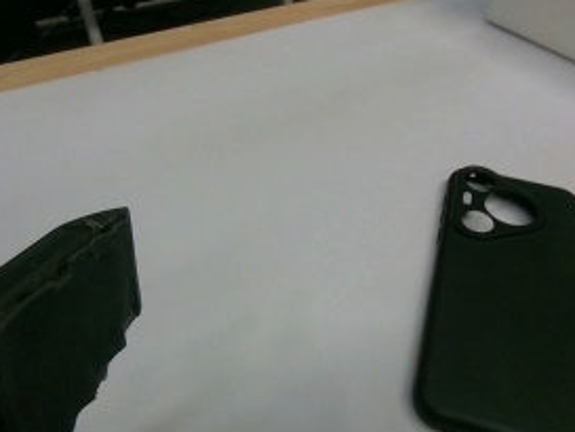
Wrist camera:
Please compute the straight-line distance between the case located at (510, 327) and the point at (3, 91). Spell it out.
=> Seventeen inches
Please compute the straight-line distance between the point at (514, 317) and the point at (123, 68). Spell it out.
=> Fourteen inches
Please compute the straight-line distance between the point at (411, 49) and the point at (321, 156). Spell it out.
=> Eight inches
